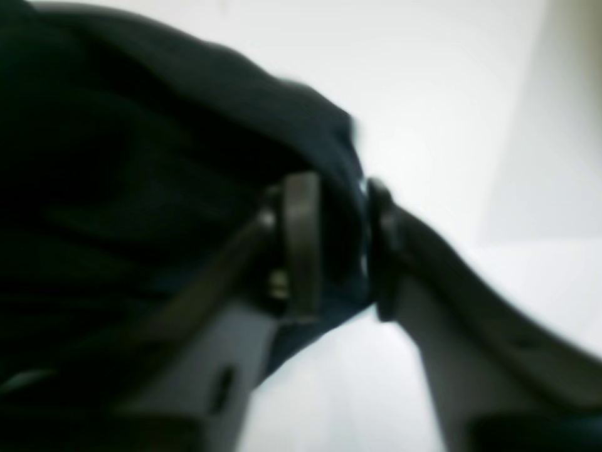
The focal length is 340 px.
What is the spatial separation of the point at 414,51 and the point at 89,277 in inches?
9.17

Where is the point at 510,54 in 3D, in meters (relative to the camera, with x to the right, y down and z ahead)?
(0.160, -0.132, 0.245)

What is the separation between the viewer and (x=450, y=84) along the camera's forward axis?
233mm

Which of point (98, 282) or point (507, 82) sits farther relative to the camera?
point (507, 82)

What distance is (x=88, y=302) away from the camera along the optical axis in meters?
0.169

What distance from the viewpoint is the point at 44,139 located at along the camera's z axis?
0.557 feet

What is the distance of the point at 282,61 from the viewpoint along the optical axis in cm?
21.0

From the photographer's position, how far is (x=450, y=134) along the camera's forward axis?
0.759ft

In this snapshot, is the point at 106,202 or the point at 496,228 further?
the point at 496,228

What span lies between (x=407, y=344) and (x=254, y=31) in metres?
0.215

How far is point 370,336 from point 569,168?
0.211 m

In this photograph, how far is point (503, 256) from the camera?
236 millimetres

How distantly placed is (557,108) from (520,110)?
0.130 ft

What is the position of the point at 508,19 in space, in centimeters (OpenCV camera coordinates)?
(15.9, -15.9, 24.7)

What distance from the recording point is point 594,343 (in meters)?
0.250

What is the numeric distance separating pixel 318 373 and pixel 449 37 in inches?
9.63

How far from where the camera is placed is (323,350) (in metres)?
0.207

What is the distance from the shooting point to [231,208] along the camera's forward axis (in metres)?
0.183

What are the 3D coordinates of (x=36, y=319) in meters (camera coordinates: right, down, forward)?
(-0.116, 0.041, 0.165)

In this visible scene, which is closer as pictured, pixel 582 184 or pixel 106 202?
pixel 106 202

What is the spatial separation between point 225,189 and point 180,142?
1.26 inches
